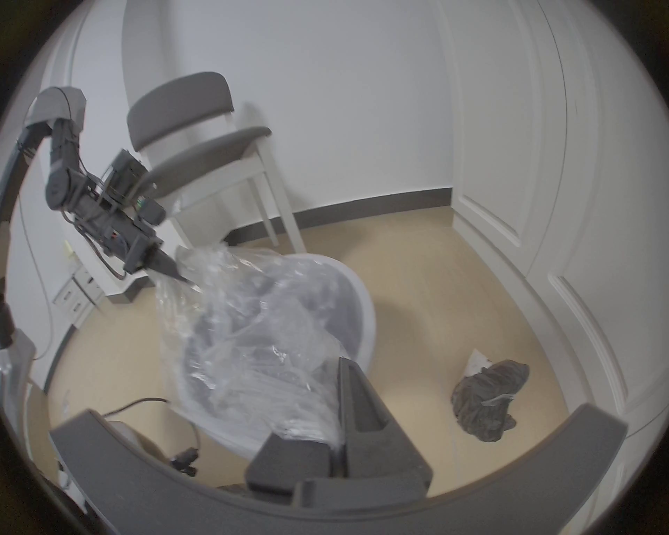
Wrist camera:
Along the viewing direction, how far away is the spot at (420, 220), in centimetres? 72.6 centimeters.
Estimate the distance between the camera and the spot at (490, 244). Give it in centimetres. 41.4 centimeters.
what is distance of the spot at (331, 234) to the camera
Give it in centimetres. 79.2 centimeters.
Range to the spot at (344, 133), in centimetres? 61.7 centimeters.
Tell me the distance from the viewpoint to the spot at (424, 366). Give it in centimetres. 30.6 centimeters.
